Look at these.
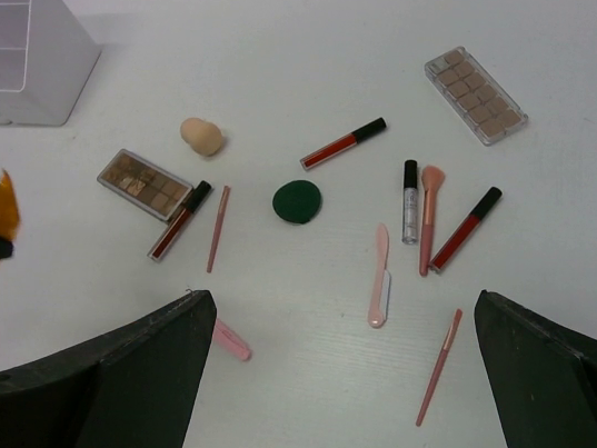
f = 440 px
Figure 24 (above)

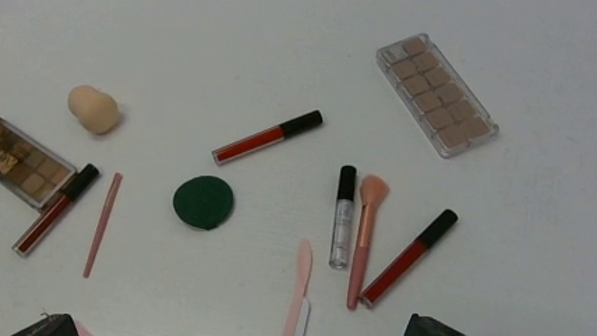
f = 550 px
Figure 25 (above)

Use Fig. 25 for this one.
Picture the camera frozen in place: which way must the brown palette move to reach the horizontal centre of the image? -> right
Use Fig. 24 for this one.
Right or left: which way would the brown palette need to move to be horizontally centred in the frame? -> right
